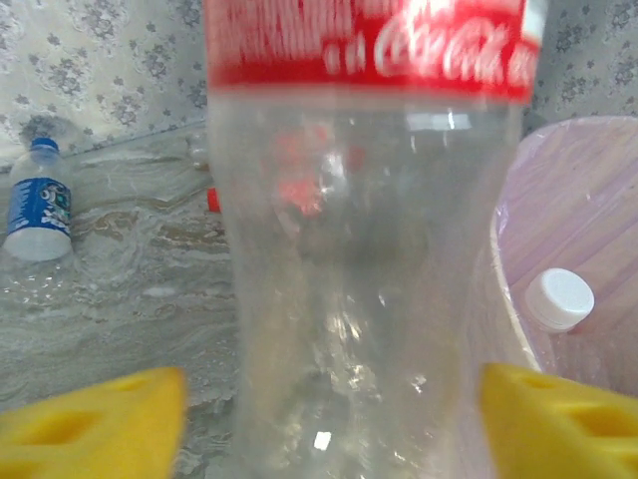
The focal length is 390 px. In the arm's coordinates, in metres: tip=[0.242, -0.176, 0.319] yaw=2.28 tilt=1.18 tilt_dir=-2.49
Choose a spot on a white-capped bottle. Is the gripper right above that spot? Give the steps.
White-capped bottle: pixel (560, 297)
Where the gripper would land: below the picture
Error right in the picture ≈ 0.138 m
Error up in the picture ≈ 0.083 m
Picture right, in the arm's axes = (cos(yaw), sin(yaw)) = (cos(2.28), sin(2.28)) = (-0.651, 0.759)
Picture up, in the arm's axes = (-sin(yaw), cos(yaw)) = (-0.759, -0.651)
Move = error right × picture right + error up × picture up = 0.138 × (-0.651, 0.759) + 0.083 × (-0.759, -0.651) = (-0.153, 0.051) m
Target = tip + move = (0.242, -0.176) + (-0.153, 0.051) = (0.089, -0.125) m
Distance to move = √((-0.153)² + 0.051²) = 0.161 m
Lined up (within 0.02 m)? 0.161 ≥ 0.02, so no
